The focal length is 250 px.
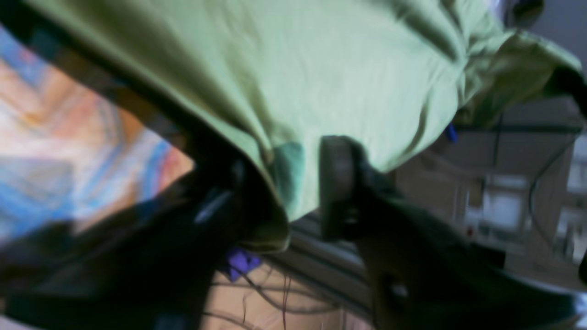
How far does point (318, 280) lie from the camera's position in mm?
247

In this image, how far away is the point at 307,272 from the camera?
10.01 inches
